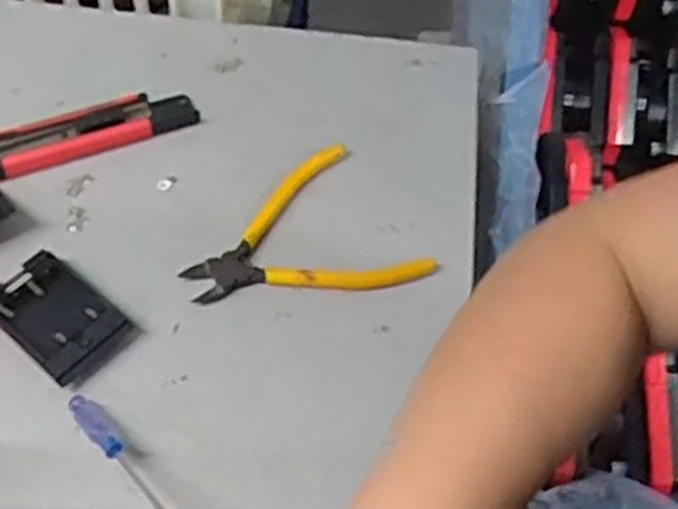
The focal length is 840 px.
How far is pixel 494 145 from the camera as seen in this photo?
64.7cm

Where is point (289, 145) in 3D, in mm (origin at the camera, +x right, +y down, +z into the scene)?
(-35, -78, 603)

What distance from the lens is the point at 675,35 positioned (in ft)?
2.974

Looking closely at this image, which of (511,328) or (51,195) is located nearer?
(511,328)

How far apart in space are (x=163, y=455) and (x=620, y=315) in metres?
0.246

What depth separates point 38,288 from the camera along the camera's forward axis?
50.0 cm

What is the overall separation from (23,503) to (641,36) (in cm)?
75.3

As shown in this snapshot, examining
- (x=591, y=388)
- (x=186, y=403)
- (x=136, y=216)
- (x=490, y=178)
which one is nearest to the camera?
(x=591, y=388)

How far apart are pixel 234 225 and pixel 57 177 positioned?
0.413ft

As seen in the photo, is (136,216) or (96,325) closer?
(96,325)

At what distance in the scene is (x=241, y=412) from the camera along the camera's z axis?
471 millimetres

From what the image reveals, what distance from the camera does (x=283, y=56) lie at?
0.644 meters

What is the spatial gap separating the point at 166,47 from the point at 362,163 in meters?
0.186

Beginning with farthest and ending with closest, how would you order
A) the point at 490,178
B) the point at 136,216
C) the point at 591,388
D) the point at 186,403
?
the point at 490,178 → the point at 136,216 → the point at 186,403 → the point at 591,388

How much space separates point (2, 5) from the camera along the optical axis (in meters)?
0.683

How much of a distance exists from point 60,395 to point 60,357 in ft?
0.073

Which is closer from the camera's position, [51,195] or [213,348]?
[213,348]

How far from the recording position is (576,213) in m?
0.379

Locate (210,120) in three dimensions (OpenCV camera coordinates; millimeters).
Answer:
(-92, -96, 601)

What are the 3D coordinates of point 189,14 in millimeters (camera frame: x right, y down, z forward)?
(-122, -196, 683)

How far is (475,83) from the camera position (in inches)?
25.92

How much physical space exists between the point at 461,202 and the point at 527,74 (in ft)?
0.452

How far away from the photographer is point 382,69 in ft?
2.132
